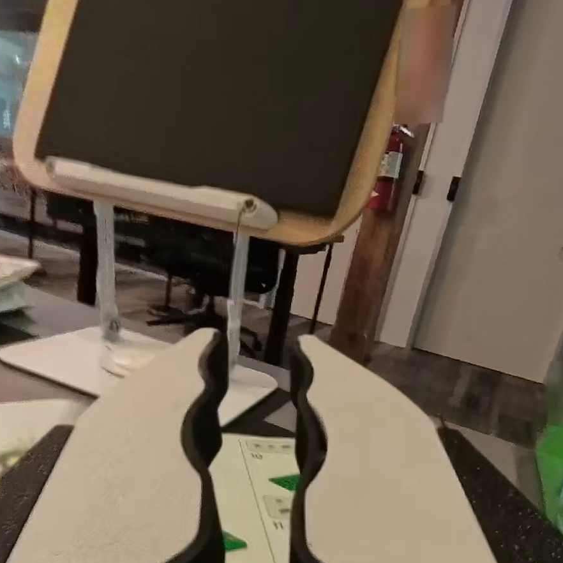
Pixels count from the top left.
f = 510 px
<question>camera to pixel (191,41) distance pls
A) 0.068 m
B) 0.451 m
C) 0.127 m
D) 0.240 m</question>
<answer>B) 0.451 m</answer>
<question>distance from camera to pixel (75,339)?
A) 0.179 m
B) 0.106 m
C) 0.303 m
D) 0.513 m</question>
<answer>D) 0.513 m</answer>
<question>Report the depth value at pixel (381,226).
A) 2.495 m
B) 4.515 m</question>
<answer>A) 2.495 m</answer>
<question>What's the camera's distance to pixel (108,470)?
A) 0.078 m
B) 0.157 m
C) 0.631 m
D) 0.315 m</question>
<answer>A) 0.078 m</answer>
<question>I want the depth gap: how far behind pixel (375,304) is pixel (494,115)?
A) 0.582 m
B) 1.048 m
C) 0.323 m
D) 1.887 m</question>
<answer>B) 1.048 m</answer>
